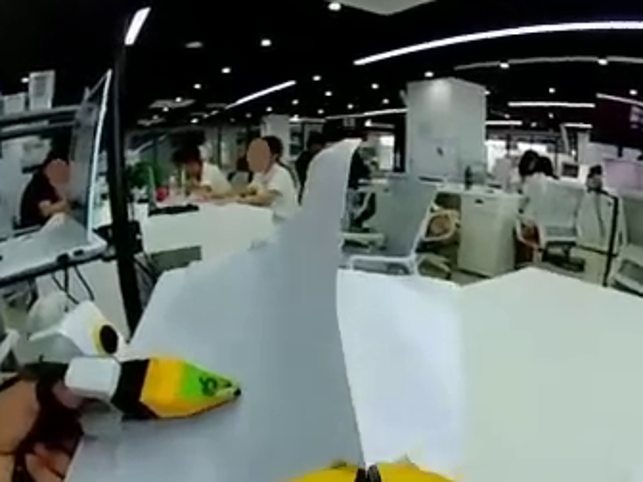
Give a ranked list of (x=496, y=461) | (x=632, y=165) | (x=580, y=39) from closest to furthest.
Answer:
(x=496, y=461) < (x=632, y=165) < (x=580, y=39)

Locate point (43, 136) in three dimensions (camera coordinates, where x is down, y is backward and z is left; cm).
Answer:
(-132.3, -385.4, 333.3)

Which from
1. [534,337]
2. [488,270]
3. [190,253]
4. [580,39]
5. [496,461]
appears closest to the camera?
[496,461]

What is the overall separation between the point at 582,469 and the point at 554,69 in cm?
621.4

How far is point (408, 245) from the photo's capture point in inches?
74.40

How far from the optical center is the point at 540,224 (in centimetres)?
309.1

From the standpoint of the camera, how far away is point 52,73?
3.61 meters

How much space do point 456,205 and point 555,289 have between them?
2.90m

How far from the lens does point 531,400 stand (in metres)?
0.37

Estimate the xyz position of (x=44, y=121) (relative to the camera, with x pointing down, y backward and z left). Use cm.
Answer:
(-150.8, -384.2, 332.6)

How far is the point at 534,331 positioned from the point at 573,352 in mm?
84

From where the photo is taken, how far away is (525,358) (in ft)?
1.52

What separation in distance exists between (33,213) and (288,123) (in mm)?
3562

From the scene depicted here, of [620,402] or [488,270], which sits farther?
[488,270]

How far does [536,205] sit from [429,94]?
9.173 ft

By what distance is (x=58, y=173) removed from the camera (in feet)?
9.32

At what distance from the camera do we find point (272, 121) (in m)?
5.44

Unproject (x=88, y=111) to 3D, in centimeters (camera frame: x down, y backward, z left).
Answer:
(-22.9, -58.3, 40.0)

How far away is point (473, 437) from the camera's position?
32.1 centimetres

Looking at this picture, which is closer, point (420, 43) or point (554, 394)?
point (554, 394)

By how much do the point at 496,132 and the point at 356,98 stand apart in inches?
86.89

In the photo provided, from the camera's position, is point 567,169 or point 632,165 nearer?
point 632,165

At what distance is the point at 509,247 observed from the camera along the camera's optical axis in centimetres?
345.3
